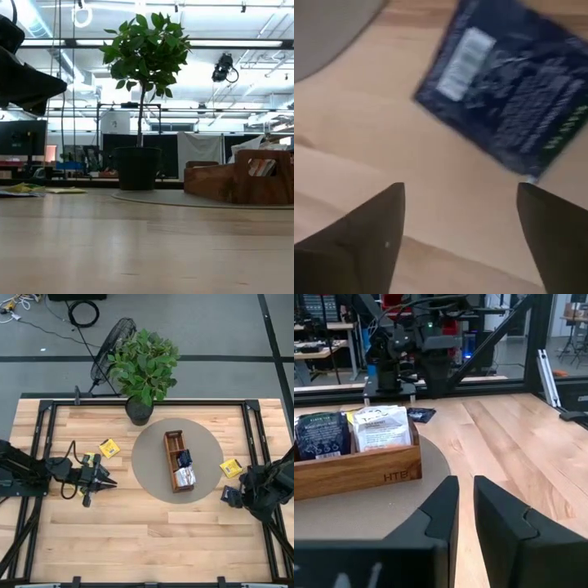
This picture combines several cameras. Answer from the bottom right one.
1. In order to align with the dark sachet at pixel 323,434, should the arm translate left or right?
Left
2. Question for the scene: gripper goes 500 millimeters ahead in its facing direction — is the dark sachet at pixel 323,434 still beyond it? Write 1 for yes and 0 for no.
0
